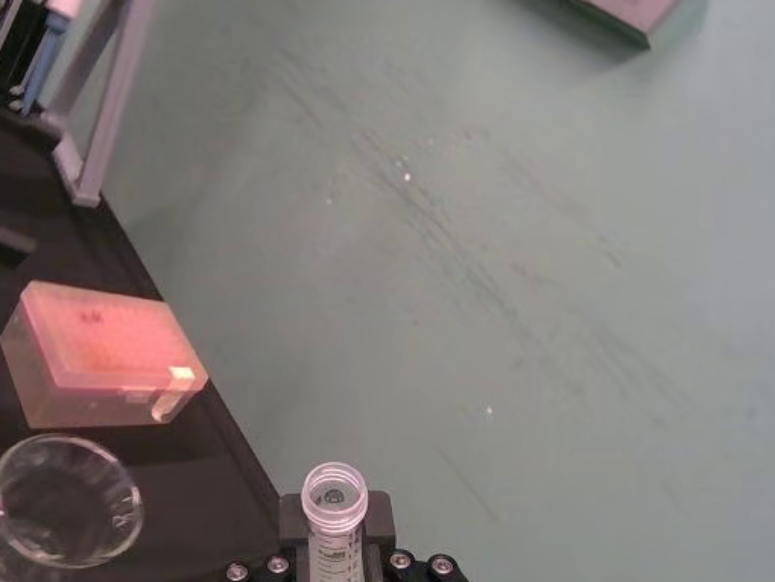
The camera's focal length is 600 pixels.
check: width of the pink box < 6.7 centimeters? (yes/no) No.
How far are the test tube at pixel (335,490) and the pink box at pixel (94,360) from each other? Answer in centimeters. 26.8 centimeters
